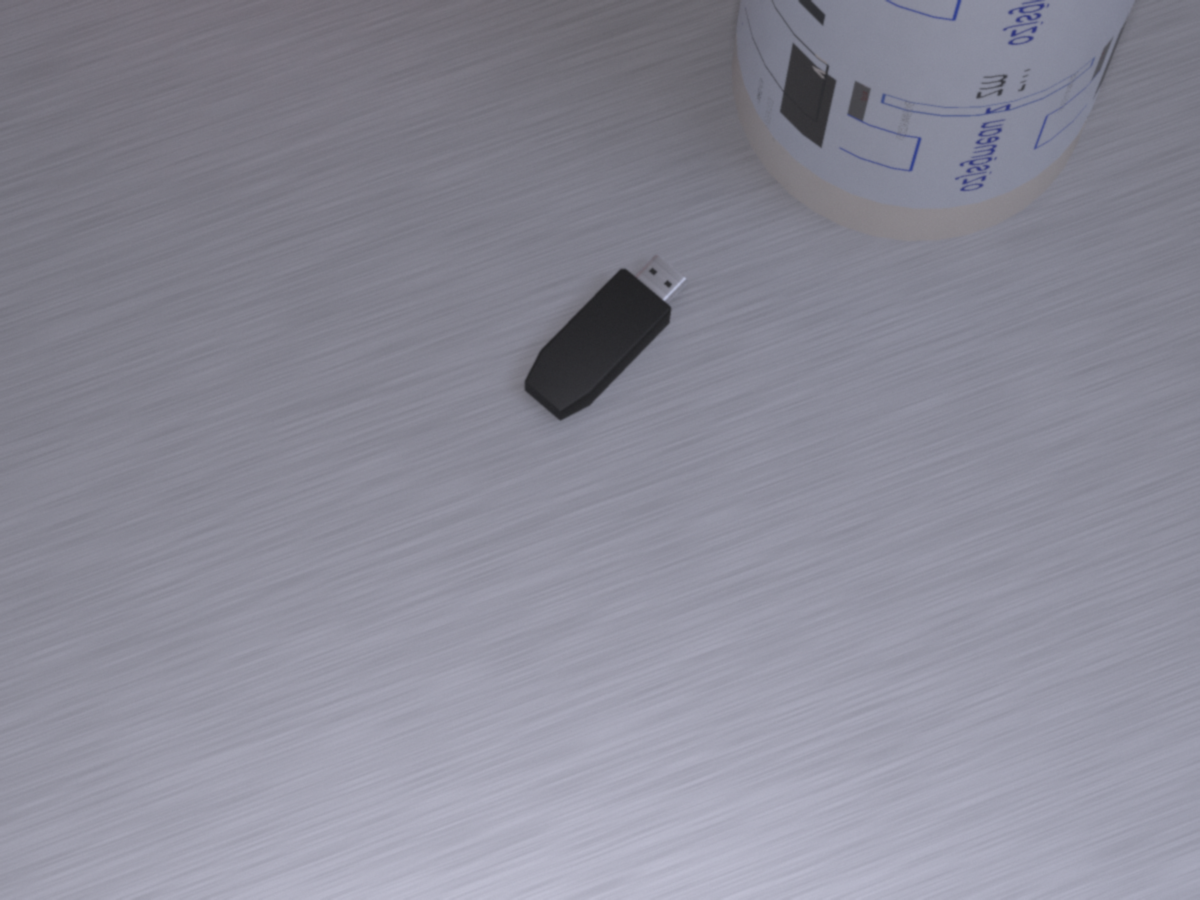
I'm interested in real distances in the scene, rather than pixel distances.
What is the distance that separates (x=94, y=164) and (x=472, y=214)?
0.072m

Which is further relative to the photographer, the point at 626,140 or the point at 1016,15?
the point at 626,140

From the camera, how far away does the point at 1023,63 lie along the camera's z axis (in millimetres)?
531

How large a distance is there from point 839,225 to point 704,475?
5.6cm

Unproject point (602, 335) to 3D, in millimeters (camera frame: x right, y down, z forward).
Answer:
(0, -21, 582)

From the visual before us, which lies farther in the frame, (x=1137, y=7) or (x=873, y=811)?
(x=1137, y=7)

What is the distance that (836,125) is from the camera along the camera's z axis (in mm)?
564

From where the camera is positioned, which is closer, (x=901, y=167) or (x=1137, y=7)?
(x=901, y=167)

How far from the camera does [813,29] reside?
21.29 inches

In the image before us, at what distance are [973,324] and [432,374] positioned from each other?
0.101 meters

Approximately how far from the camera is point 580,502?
57.9 cm

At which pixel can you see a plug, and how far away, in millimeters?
[604,338], 582 millimeters

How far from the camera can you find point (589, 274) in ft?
1.949

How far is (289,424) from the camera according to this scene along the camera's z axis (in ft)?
1.910

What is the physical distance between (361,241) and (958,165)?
0.112 meters

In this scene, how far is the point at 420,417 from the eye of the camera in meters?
0.583

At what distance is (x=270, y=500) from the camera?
1.893 feet

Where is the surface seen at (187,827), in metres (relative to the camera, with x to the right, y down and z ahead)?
(-0.072, 0.066, 0.556)
